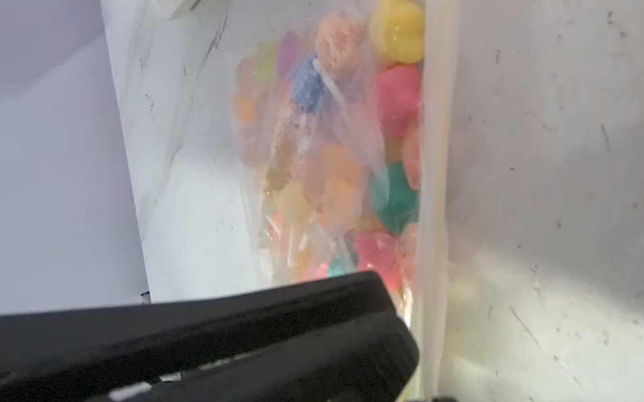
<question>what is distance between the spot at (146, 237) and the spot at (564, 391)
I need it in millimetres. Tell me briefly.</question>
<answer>Taking depth into account, the spot at (146, 237) and the spot at (564, 391) are 578 millimetres apart.</answer>
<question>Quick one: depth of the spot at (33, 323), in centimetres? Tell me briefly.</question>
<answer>The camera sees the spot at (33, 323) at a depth of 10.5 centimetres.</answer>
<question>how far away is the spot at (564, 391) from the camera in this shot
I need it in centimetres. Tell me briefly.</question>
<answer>Measured from the camera, the spot at (564, 391) is 12.6 centimetres away.</answer>
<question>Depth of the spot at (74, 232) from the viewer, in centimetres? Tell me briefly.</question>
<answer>From the viewpoint of this photo, the spot at (74, 232) is 67.0 centimetres away.</answer>
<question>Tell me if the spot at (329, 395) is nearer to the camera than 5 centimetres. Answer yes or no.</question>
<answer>no</answer>
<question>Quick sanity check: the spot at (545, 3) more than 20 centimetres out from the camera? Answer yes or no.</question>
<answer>no</answer>
